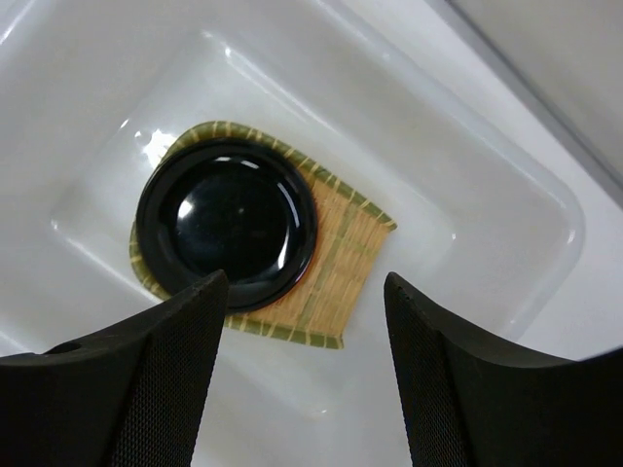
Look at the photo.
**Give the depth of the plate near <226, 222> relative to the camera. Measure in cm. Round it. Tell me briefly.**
In this image, the depth of the plate near <226, 222> is roughly 33 centimetres.

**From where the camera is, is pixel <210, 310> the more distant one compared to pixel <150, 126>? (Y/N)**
N

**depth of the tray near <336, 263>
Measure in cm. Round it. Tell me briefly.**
The estimated depth of the tray near <336, 263> from the camera is 35 centimetres.

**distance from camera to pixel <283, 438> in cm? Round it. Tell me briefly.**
The distance from the camera to pixel <283, 438> is 35 centimetres.

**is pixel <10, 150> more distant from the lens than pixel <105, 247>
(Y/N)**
N

